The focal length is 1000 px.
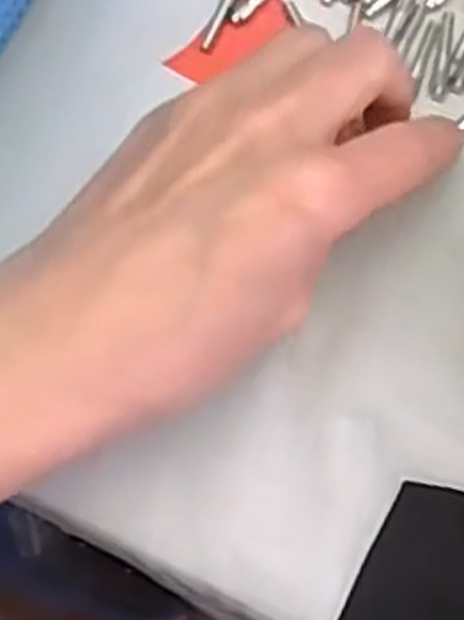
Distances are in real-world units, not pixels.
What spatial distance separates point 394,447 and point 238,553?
0.05 meters

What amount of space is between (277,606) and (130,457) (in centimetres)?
5.5

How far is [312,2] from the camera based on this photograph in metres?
0.30

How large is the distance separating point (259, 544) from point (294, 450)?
26mm

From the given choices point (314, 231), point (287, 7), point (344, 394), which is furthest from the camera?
point (287, 7)

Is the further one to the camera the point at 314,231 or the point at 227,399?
the point at 227,399

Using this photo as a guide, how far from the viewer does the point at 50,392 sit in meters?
0.22

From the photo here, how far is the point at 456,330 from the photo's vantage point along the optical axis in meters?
0.28

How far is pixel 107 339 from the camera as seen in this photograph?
0.737 ft

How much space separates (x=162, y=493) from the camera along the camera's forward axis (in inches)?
10.87

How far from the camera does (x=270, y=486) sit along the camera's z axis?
0.27 metres

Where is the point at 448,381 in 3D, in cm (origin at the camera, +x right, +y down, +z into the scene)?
(5.9, 2.0, 27.3)

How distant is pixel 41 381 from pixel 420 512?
10.6 cm

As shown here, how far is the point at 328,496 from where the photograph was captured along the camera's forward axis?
271mm

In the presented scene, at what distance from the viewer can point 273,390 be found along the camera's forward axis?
281 millimetres

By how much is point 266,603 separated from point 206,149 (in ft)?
0.39

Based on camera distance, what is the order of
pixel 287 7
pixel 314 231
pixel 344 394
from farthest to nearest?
pixel 287 7
pixel 344 394
pixel 314 231

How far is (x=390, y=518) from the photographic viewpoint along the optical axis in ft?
0.87

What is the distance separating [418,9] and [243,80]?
8.8 cm

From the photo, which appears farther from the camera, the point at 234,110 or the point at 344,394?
the point at 344,394

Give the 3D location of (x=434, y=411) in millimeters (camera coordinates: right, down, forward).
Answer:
(55, 28, 271)

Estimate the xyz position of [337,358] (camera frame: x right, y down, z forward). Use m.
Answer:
(0.029, 0.013, 0.279)
